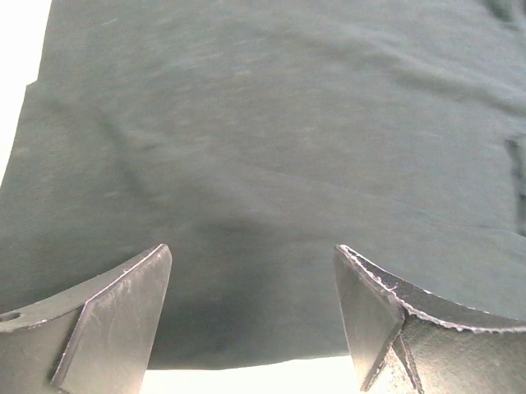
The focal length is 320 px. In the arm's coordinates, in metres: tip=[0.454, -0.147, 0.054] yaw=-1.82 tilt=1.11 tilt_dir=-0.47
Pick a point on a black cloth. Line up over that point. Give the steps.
Black cloth: at (252, 135)
Where the gripper would land: (224, 256)
Gap right in the picture ≈ 0.016 m
Gap up in the picture ≈ 0.076 m
Picture right, in the arm's axes = (cos(yaw), sin(yaw)) = (cos(-1.82), sin(-1.82)) = (-0.247, -0.969)
Picture up, in the arm's axes = (-sin(yaw), cos(yaw)) = (0.969, -0.247)
Move = gap right × picture right + gap up × picture up = 0.016 × (-0.247, -0.969) + 0.076 × (0.969, -0.247) = (0.070, -0.034) m
Goal = tip + move = (0.454, -0.147) + (0.070, -0.034) = (0.524, -0.181) m
Distance to move = √(0.070² + (-0.034)²) = 0.078 m
Lined up already (within 0.02 m)? 0.078 ≥ 0.02, so no
